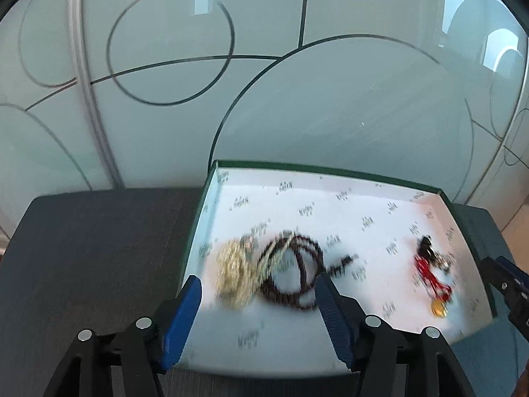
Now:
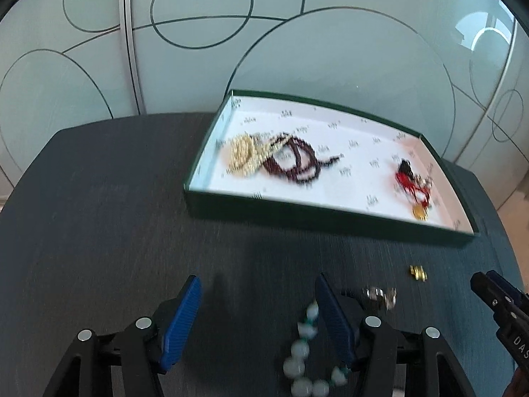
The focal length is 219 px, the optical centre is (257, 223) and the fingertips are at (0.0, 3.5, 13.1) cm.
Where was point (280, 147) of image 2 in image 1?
[280, 257]
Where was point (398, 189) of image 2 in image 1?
[418, 280]
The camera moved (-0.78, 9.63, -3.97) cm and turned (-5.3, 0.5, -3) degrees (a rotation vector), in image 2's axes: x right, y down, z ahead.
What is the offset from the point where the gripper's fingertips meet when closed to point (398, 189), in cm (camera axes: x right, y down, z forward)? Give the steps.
In image 1: (418, 280)
Lens distortion: too large to triangulate
Depth ≈ 23.2 cm
Right of the camera ≈ 17.7 cm
Down from the camera ≈ -4.3 cm
Offset = (right, down, depth) − fingertips = (17.7, -4.3, 23.2) − (0.0, 3.5, 13.1) = (17.7, -7.8, 10.1) cm
Between the fingers? no
